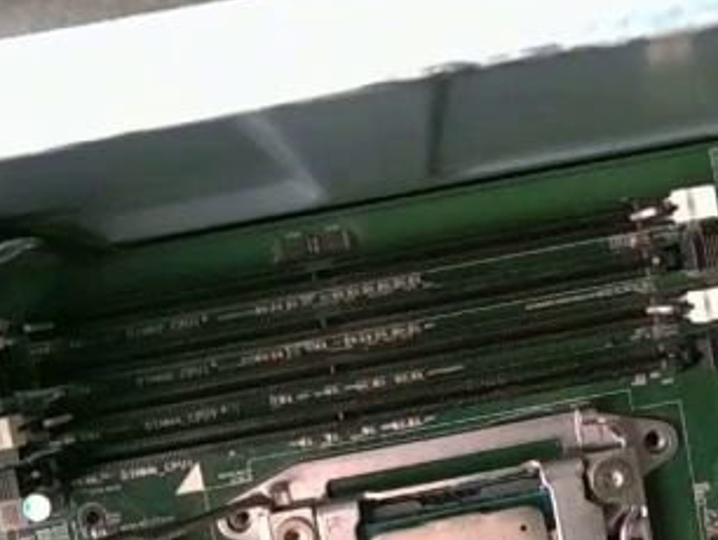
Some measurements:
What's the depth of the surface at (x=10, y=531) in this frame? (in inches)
The camera is 8.2 in from the surface at (x=10, y=531).

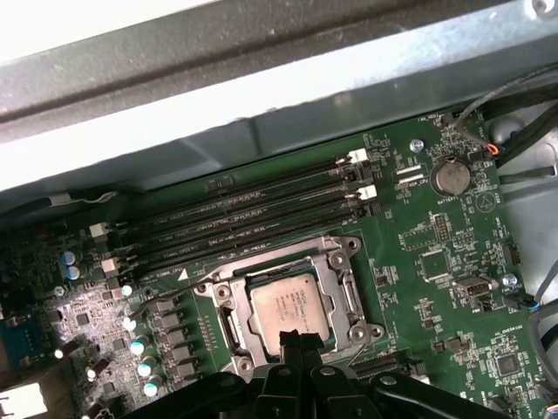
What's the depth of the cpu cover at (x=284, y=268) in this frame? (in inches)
The camera is 8.0 in from the cpu cover at (x=284, y=268).

